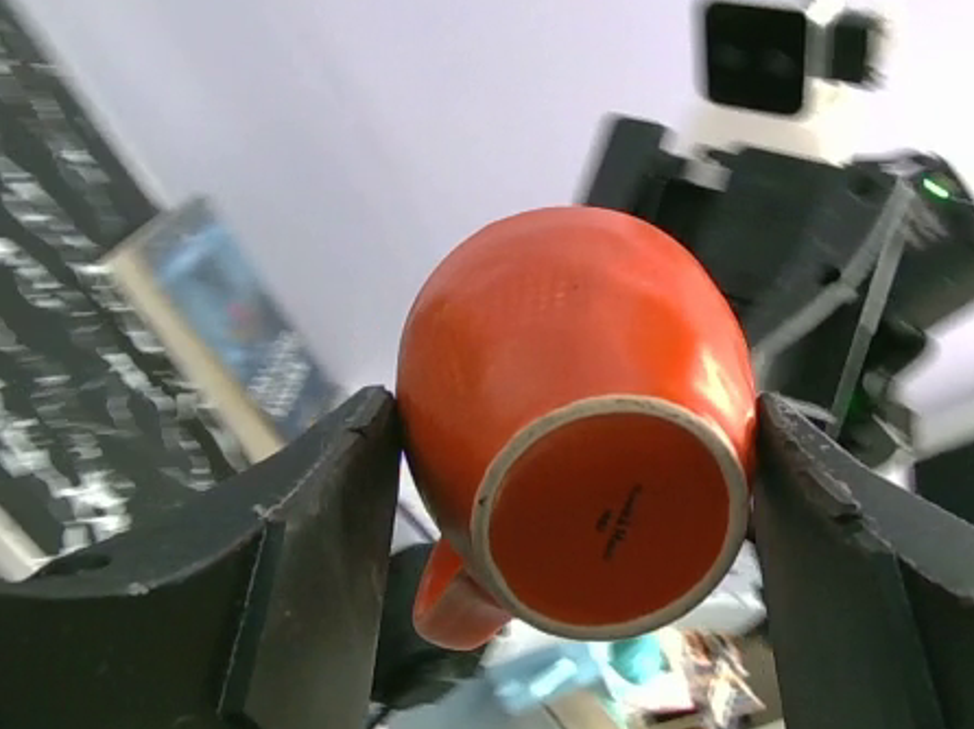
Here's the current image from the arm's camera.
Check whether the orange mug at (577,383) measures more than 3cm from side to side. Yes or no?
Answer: yes
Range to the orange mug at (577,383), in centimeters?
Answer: about 11.6cm
